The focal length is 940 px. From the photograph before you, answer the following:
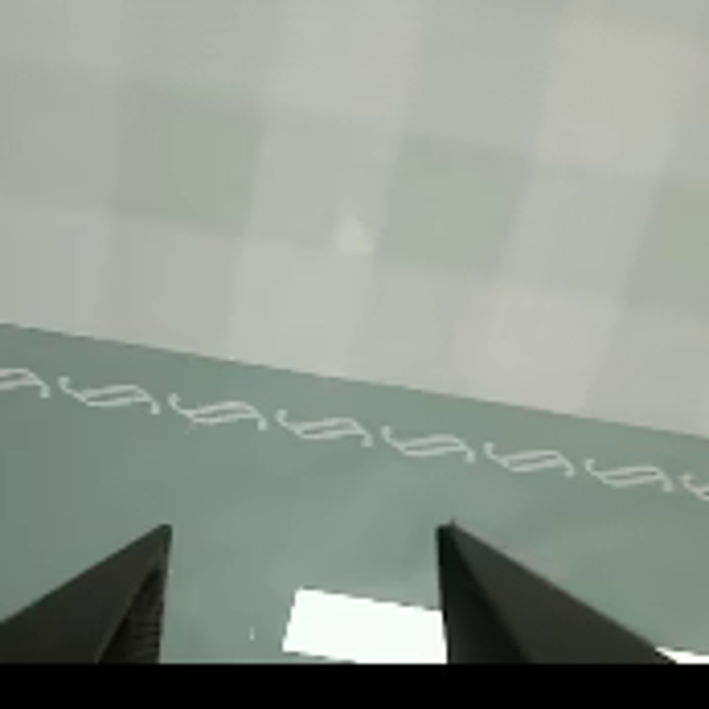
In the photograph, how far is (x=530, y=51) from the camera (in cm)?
27.7

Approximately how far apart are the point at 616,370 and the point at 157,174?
16.1 cm

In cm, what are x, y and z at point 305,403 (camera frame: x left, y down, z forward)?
(1.7, 1.7, 31.4)

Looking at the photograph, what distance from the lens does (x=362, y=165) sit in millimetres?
286

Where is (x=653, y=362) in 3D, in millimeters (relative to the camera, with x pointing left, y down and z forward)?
(-98, 3, 316)

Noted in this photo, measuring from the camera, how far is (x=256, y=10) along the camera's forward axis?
0.875ft

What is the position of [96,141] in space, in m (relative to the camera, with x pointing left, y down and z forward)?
(0.077, -0.064, 0.278)

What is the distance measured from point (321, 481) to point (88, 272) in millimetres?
106

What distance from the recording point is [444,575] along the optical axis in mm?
189

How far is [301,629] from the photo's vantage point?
1.123 ft

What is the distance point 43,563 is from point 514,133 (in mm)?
217

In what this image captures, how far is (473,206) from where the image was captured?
29.3 cm

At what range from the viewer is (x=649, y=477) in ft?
1.09

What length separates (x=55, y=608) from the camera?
14.4cm

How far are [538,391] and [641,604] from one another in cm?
9.5

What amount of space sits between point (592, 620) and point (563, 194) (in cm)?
17.3

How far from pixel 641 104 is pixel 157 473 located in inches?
7.62

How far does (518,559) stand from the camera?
1.114 ft
